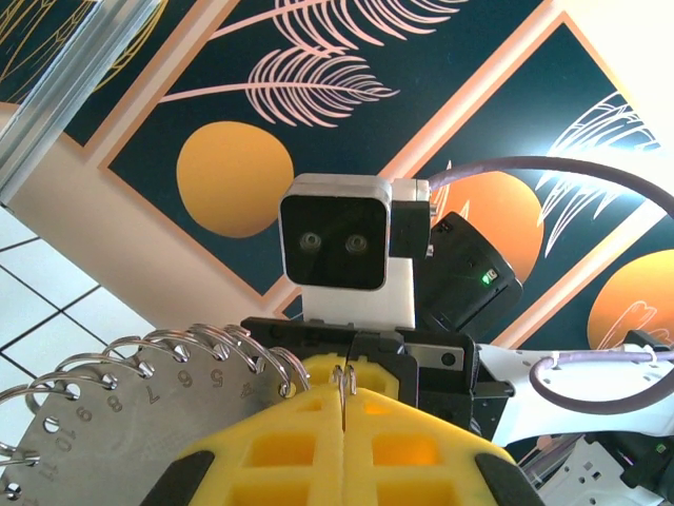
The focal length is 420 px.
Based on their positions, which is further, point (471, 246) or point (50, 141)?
point (50, 141)

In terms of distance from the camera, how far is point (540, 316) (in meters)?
0.72

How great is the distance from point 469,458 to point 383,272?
0.11m

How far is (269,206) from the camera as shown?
25.70 inches

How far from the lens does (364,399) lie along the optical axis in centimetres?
8.3

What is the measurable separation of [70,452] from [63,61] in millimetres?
611

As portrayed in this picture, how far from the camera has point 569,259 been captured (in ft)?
2.28

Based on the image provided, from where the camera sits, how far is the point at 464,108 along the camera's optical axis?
24.52 inches

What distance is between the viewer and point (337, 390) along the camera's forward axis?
3.41 inches

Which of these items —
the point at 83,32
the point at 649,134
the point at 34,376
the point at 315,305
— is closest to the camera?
the point at 315,305

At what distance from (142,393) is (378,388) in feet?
0.25

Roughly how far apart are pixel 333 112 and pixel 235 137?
15.1 cm

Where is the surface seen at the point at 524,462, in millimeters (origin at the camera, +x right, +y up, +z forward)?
(368, -401, 800)

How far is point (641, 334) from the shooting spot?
37.9 centimetres

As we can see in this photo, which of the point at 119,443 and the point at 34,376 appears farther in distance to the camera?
the point at 34,376

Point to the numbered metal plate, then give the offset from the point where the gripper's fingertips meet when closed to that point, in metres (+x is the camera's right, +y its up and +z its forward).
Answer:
(84,443), offset (-0.072, -0.019, 0.023)

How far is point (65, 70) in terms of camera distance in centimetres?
56.0

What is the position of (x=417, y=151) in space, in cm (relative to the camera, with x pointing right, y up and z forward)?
(12.7, 15.9, 63.8)
